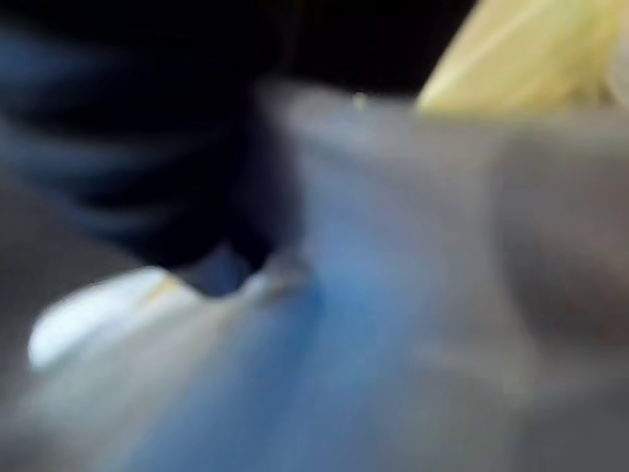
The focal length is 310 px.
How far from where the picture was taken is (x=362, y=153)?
8.4 cm

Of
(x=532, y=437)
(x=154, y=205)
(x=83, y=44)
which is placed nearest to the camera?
(x=83, y=44)

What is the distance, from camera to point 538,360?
10.4 centimetres

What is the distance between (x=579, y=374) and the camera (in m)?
0.098

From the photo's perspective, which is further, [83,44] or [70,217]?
[70,217]

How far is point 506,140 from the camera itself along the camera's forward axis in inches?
3.52

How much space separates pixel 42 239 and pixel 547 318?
21.6 centimetres

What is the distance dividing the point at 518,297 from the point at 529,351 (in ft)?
0.063

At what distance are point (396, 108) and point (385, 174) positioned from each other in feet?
0.056

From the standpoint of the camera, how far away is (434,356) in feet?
0.346

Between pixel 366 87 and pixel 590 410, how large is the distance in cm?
11.6

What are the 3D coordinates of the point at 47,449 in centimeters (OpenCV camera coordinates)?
(-9.0, 7.1, 11.0)

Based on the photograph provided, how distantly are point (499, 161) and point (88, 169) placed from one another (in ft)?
0.337

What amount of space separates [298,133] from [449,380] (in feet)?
0.305

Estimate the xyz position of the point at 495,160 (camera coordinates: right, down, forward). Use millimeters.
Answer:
(57, -26, 91)

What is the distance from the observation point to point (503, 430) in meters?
0.094

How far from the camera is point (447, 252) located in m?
0.099

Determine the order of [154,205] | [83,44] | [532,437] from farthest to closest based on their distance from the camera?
[532,437], [154,205], [83,44]

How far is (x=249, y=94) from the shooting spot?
64 millimetres

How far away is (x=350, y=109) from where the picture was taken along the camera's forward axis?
3.13 inches

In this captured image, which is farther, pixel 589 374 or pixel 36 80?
pixel 589 374

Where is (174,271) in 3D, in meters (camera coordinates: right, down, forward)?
(-0.032, 0.005, 0.078)

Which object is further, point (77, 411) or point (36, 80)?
point (77, 411)
